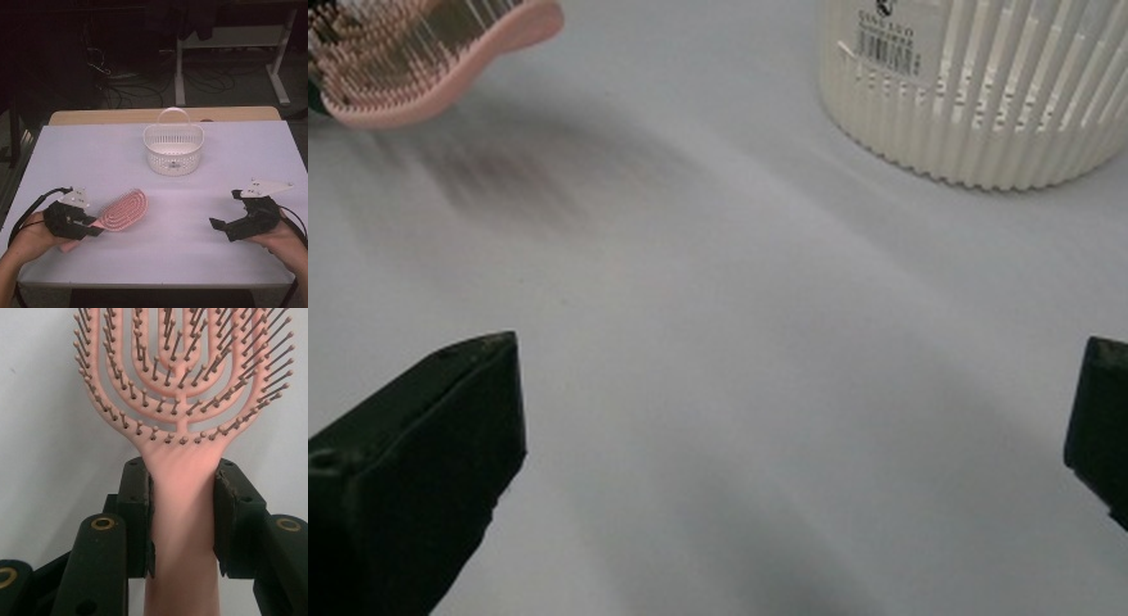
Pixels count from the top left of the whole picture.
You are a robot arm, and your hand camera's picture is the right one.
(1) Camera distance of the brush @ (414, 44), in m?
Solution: 0.211m
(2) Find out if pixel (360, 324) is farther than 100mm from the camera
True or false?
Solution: true
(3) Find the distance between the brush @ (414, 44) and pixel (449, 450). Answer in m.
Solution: 0.201m
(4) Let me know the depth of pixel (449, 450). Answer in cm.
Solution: 6.8cm
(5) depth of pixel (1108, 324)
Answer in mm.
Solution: 185mm
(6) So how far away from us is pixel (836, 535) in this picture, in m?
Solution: 0.153m
